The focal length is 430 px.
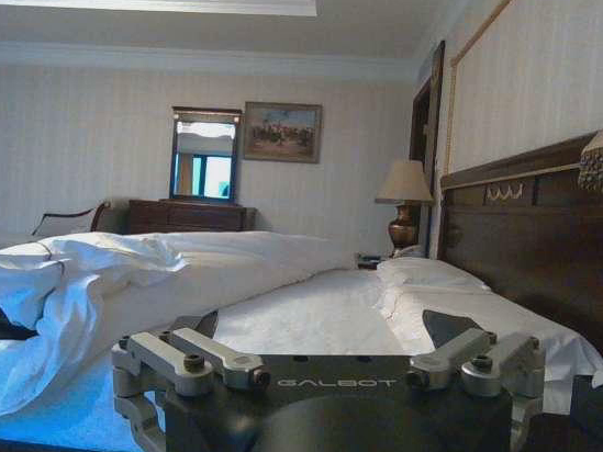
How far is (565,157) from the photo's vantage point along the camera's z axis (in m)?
1.25

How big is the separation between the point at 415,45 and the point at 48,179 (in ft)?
13.18

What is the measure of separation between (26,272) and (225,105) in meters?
3.81

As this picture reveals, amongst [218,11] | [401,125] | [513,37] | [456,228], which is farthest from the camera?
[401,125]

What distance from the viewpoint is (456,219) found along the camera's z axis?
2.38 meters

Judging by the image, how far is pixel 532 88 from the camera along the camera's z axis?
63.56 inches

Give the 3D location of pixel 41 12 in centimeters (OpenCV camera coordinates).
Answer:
(-230.1, -189.2, 375.6)

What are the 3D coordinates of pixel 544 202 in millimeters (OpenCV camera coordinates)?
(779, -76, 1375)

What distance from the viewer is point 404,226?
3.08 m

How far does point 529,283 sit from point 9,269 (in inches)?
58.10

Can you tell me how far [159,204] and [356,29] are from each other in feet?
7.83

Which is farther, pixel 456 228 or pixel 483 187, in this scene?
pixel 456 228

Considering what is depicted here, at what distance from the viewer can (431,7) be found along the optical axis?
316.6cm

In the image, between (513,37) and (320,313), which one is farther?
(513,37)

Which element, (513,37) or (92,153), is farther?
(92,153)

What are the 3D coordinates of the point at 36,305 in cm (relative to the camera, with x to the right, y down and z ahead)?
(-58.7, 17.7, 95.4)

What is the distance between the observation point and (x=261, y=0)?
340.8 cm

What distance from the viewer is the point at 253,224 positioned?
4.44 meters

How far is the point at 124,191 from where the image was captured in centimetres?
458.0

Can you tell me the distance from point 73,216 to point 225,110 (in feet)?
6.49

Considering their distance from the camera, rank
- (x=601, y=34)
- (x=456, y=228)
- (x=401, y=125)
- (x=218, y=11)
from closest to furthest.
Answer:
(x=601, y=34)
(x=456, y=228)
(x=218, y=11)
(x=401, y=125)

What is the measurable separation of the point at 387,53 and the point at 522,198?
3042 millimetres

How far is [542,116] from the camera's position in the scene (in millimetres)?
1511
